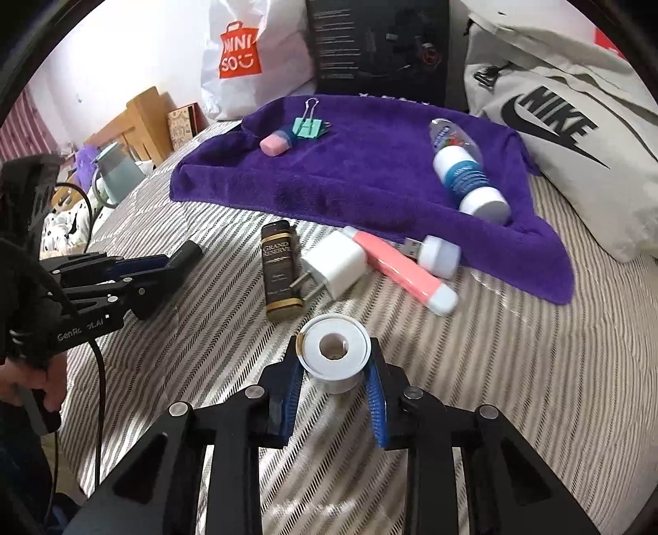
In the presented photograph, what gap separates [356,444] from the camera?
0.105 meters

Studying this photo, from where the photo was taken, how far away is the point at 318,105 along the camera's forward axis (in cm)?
29.2

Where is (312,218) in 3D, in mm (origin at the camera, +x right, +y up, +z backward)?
(-17, 46, -186)

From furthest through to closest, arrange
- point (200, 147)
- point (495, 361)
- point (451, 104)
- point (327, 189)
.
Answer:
point (451, 104), point (200, 147), point (327, 189), point (495, 361)

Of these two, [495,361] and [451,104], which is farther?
[451,104]

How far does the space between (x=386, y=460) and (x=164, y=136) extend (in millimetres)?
997

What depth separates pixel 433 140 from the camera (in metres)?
0.219

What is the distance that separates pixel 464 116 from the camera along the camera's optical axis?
22.3cm

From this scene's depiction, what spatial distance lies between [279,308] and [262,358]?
0.101 feet

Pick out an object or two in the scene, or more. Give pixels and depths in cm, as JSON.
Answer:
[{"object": "white tape roll", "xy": [335, 354], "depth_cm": 10.2}, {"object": "dark Grand Reserve lighter", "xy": [280, 272], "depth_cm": 15.7}, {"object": "small white USB light", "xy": [436, 253], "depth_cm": 13.8}, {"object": "white plug adapter", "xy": [333, 268], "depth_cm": 13.6}, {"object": "pink-and-white tube", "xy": [403, 272], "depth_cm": 14.4}]

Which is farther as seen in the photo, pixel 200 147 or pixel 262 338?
pixel 200 147

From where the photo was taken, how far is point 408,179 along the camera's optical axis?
203 millimetres

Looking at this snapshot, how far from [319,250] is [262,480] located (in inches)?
5.20

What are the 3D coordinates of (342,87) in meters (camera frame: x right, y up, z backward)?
(0.013, 0.306, -0.317)

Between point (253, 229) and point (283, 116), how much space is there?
224 mm

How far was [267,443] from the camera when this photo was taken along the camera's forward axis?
0.062m

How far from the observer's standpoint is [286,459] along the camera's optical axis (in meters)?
0.102

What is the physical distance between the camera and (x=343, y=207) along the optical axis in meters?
0.164
